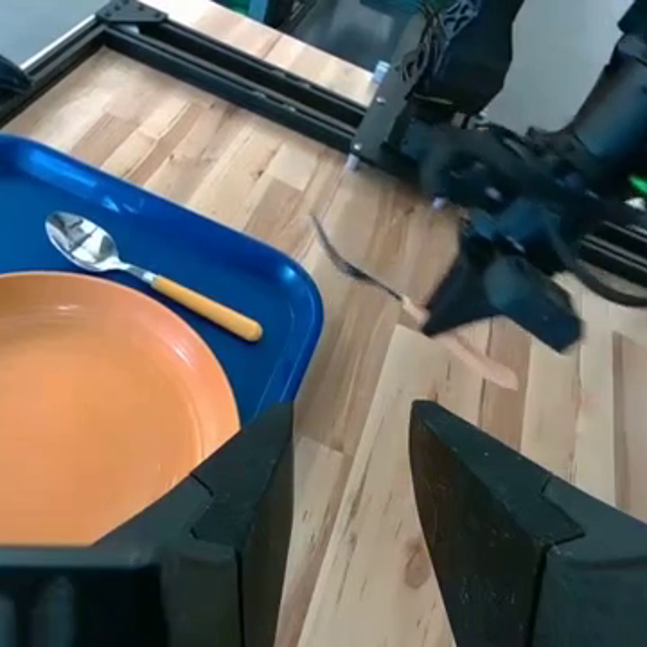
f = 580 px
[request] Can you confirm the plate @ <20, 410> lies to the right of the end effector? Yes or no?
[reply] No
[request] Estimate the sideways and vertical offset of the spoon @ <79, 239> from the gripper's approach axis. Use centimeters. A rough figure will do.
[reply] 20cm left, 4cm down
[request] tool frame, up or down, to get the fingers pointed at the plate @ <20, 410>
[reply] Down
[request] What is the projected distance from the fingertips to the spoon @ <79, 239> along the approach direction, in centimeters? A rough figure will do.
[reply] About 38cm
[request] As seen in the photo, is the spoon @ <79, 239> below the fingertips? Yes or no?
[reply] No
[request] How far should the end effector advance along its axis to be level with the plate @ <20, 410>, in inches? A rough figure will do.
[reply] About 10in
